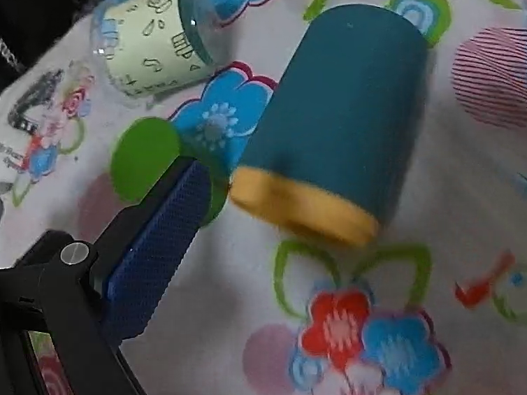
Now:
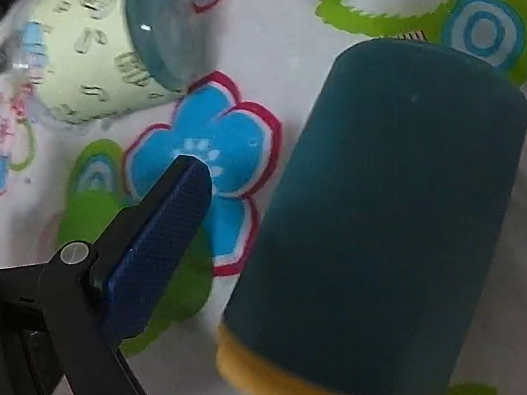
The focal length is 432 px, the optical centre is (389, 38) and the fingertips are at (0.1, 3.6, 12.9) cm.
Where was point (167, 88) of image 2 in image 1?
[204, 62]
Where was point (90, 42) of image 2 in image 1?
[153, 28]
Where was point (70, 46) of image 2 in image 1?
[138, 31]
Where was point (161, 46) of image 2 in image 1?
[201, 35]
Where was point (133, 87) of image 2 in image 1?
[181, 59]
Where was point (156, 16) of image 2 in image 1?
[198, 17]
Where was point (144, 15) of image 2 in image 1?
[190, 14]
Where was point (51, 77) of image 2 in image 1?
[120, 53]
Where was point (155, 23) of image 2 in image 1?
[198, 20]
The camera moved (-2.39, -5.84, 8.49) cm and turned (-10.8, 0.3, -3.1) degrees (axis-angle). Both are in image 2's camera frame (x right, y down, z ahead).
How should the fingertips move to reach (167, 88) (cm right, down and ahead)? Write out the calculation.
Match in image 1: (204, 62)
Lens distortion: significant, but it mostly cancels in the depth
Corrected for the turn = (204, 62) rotated by (10.8, -0.3, 3.1) degrees = (201, -30)
Shift in y = -30 - 88 = -118 px
Pixels from centre = -30 - 38 = -68 px
Depth = (focal length * move down - pixels from centre * move ahead) / shift = (432 * (-5.84) - (-68) * 8.49) / (-118) = (-2522.88 - (-577.32)) / (-118) = -1945.56 / (-118) = 16.5 cm
Right of the camera ≈ -9.5 cm
Down from the camera ≈ 2.1 cm
From the fingertips = (right, down, depth) - fingertips = (-9.5, 2.1, 16.5) - (0.1, 3.6, 12.9) = (-9.6, -1.5, 3.6) cm
Between the fingers? no
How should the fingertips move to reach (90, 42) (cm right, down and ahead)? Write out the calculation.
Match in image 1: (153, 28)
Lens distortion: significant, but it mostly cancels in the depth
Corrected for the turn = (153, 28) rotated by (10.8, -0.3, 3.1) degrees = (147, -68)
Shift in y = -68 - 42 = -110 px
Pixels from centre = -68 - 38 = -106 px
Depth = (focal length * move down - pixels from centre * move ahead) / shift = (432 * (-5.84) - (-106) * 8.49) / (-110) = (-2522.88 - (-899.94)) / (-110) = -1622.94 / (-110) = 14.8 cm
Right of the camera ≈ -12.4 cm
Down from the camera ≈ 0.2 cm
From the fingertips = (right, down, depth) - fingertips = (-12.4, 0.2, 14.8) - (0.1, 3.6, 12.9) = (-12.5, -3.4, 1.9) cm
Between the fingers? no
